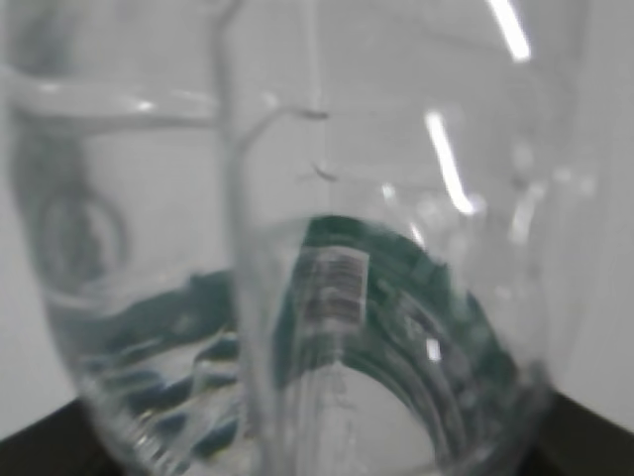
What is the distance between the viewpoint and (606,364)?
0.793 feet

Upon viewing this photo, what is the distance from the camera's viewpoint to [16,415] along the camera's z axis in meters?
0.260

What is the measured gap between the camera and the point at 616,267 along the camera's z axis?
0.250 metres

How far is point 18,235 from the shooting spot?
0.872 ft

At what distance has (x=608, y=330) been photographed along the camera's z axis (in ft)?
0.802

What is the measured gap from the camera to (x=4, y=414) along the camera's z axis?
0.823 feet

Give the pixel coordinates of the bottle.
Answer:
(327, 277)

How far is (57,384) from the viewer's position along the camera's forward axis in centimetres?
29.9
